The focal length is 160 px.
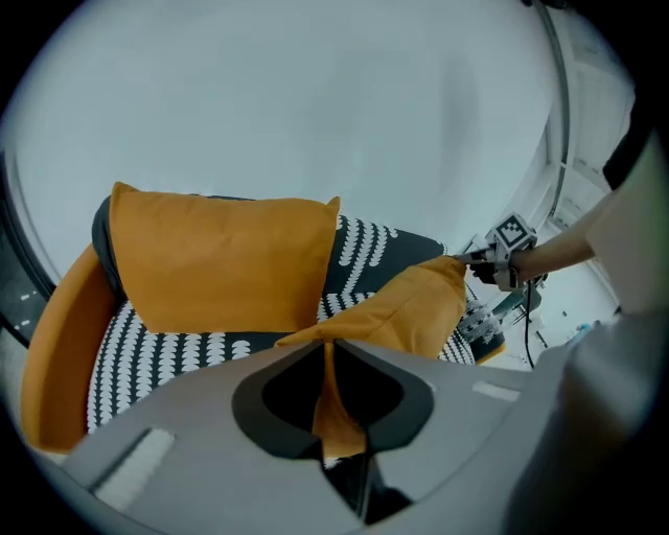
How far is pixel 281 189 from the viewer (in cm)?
40.3

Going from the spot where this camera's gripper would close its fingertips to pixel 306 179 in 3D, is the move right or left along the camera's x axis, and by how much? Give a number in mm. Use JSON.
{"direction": "left", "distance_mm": 82}

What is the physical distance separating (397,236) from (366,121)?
1.369ft

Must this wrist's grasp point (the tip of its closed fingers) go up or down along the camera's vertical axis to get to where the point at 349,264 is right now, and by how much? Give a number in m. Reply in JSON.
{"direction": "up", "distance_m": 0.059}

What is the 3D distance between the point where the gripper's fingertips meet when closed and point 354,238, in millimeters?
432

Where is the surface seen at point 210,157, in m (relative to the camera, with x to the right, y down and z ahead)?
(-0.302, -0.269, 0.283)

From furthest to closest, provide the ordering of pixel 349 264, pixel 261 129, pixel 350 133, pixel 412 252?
pixel 412 252, pixel 349 264, pixel 350 133, pixel 261 129

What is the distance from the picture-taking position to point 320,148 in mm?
359

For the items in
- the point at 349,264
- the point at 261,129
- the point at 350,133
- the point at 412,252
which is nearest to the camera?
the point at 261,129

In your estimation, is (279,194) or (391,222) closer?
(279,194)

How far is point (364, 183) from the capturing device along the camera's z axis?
0.460 m

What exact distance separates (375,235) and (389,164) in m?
0.242

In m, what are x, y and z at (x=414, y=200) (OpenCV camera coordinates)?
(0.316, -0.260, 0.552)

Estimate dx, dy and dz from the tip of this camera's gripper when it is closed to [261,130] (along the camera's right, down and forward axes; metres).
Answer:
(-0.178, -0.379, 0.177)

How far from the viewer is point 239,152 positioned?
304 millimetres

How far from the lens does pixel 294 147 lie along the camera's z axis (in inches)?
13.38

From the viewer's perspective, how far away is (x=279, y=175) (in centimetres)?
37.5

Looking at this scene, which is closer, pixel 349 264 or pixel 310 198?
pixel 310 198

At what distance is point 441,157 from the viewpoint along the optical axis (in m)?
0.448

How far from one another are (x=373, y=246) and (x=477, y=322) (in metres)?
0.631

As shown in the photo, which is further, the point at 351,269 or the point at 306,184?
the point at 351,269

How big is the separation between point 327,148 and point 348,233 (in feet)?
0.837

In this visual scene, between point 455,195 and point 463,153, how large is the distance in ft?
0.653

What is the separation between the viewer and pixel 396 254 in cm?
61.8

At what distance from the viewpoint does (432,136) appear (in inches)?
15.29

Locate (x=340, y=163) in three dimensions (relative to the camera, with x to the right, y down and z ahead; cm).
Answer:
(1.9, -29.1, 40.0)

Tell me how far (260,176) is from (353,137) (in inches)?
10.66
